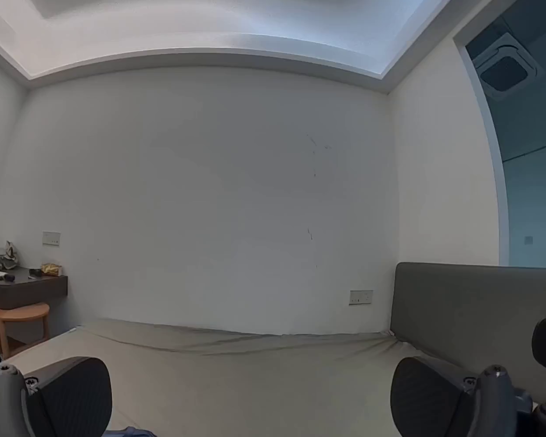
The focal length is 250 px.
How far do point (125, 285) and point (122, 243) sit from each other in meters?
0.272

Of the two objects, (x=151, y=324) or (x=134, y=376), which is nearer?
(x=134, y=376)

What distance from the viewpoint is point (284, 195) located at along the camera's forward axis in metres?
1.563

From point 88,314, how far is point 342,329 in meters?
1.706

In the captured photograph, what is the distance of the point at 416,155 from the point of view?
1502 millimetres

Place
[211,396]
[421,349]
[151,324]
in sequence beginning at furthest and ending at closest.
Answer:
[151,324] → [421,349] → [211,396]

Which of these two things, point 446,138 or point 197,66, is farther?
point 197,66

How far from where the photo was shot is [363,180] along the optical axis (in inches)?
65.37

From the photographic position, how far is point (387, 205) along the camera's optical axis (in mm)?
1664

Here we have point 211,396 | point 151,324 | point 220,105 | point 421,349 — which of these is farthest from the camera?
point 220,105

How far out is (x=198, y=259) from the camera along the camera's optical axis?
1433 millimetres

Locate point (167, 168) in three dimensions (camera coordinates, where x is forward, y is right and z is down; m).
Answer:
(1.482, -0.667, -0.331)

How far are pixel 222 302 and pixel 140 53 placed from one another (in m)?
1.876

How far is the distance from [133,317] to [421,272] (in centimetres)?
179.2

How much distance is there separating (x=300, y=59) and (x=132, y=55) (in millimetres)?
1237

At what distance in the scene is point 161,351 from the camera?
0.980m

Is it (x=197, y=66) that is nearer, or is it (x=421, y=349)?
(x=421, y=349)

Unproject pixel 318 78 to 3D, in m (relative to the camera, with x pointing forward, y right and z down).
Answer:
(1.731, 0.363, -1.080)

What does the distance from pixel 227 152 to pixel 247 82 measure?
1.936 ft

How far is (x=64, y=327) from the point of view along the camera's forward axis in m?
1.214

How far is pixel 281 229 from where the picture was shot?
5.022 ft

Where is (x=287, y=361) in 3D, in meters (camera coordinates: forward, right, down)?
(1.045, 0.079, 0.668)

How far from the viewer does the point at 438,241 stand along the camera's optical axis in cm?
125.4
